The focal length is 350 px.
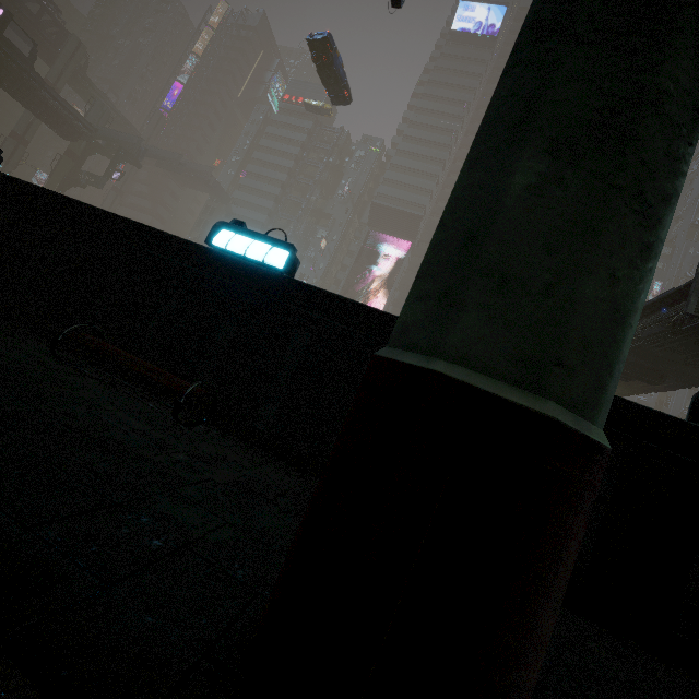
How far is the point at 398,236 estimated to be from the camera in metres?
61.4

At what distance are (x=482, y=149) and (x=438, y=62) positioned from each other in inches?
3249

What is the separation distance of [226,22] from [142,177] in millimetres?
39559

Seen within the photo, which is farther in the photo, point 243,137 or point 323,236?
point 243,137

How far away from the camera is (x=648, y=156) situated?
1.16 m

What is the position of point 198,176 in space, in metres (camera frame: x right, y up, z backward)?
(-27.55, 31.53, -63.66)

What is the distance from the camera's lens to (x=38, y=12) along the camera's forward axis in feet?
157

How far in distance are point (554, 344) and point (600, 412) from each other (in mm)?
287

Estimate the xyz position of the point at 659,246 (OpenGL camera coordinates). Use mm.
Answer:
(1068, 356, -1206)

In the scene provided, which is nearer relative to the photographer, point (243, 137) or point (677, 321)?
point (677, 321)

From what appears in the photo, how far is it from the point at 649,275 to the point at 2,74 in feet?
183

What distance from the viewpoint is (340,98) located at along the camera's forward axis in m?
24.5

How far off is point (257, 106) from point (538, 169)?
295 feet

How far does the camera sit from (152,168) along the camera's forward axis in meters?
75.8

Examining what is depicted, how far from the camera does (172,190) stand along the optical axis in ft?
246

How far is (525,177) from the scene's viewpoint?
119cm

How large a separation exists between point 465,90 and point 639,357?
214 ft

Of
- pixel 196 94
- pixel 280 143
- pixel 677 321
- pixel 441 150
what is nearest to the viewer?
pixel 677 321

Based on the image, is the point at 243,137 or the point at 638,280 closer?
the point at 638,280

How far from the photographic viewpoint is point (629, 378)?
55.8 ft

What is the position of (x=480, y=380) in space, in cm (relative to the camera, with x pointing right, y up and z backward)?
(40, -10, -107)

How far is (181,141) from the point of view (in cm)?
7525

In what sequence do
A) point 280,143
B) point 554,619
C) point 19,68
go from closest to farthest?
1. point 554,619
2. point 19,68
3. point 280,143
